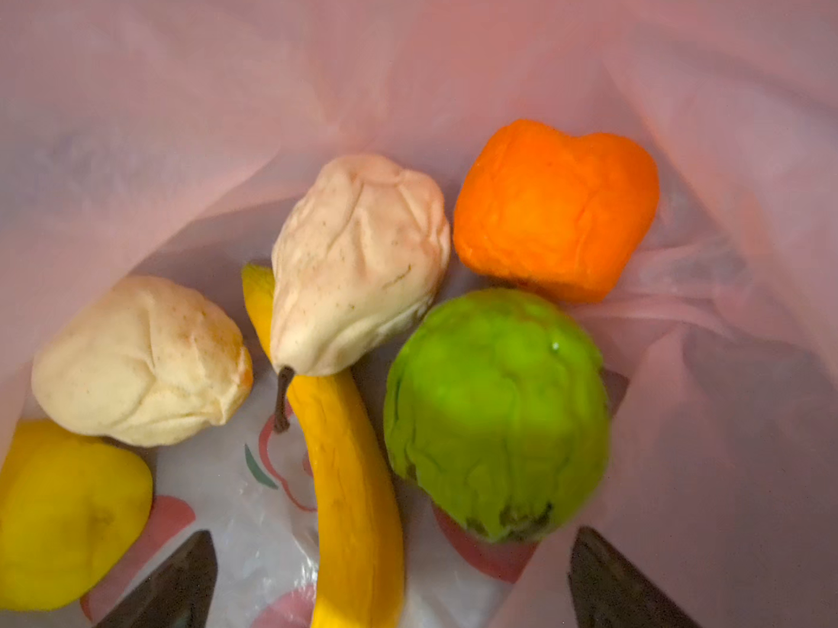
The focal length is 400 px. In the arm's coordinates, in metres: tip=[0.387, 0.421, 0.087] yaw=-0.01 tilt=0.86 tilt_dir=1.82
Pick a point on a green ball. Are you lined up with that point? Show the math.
Green ball: pixel (496, 407)
Going straight down, the gripper lands at: (433, 529)
Error right in the picture: about 0.030 m
Error up in the picture: about 0.031 m
Picture right, in the arm's axes = (cos(yaw), sin(yaw)) = (cos(-0.01), sin(-0.01)) = (1.000, -0.010)
Picture up, in the arm's axes = (-sin(yaw), cos(yaw)) = (0.010, 1.000)
Move = error right * picture right + error up * picture up = 0.030 * (1.000, -0.010) + 0.031 * (0.010, 1.000) = (0.030, 0.031) m
Goal = tip + move = (0.387, 0.421) + (0.030, 0.031) = (0.417, 0.452) m
Distance to move = sqrt(0.030^2 + 0.031^2) = 0.043 m
Lined up (within 0.02 m)? 0.043 >= 0.02, so no
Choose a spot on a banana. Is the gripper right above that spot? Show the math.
Banana: pixel (348, 475)
Going straight down, the gripper lands at: (433, 529)
Error right in the picture: about -0.025 m
Error up in the picture: about 0.018 m
Picture right, in the arm's axes = (cos(yaw), sin(yaw)) = (cos(-0.01), sin(-0.01)) = (1.000, -0.010)
Picture up, in the arm's axes = (-sin(yaw), cos(yaw)) = (0.010, 1.000)
Move = error right * picture right + error up * picture up = -0.025 * (1.000, -0.010) + 0.018 * (0.010, 1.000) = (-0.025, 0.018) m
Goal = tip + move = (0.387, 0.421) + (-0.025, 0.018) = (0.362, 0.439) m
Distance to move = sqrt((-0.025)^2 + 0.018^2) = 0.031 m
Lined up (within 0.02 m)? 0.031 >= 0.02, so no
